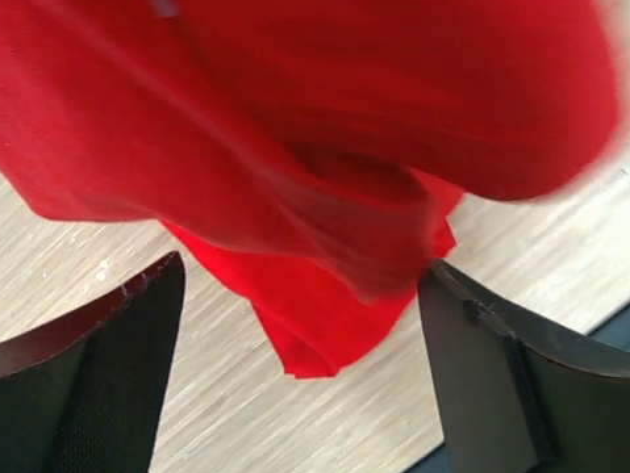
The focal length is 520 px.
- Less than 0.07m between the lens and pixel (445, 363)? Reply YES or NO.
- NO
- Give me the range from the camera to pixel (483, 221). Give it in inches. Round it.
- 14in
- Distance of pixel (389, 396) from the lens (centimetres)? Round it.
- 36cm
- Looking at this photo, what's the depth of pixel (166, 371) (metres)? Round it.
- 0.14m
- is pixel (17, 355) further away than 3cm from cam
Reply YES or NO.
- YES
